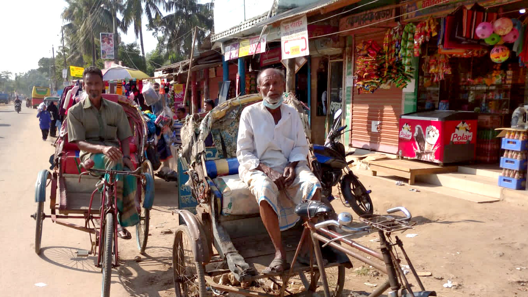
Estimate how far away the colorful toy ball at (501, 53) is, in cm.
711.7
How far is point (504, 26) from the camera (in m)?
6.852
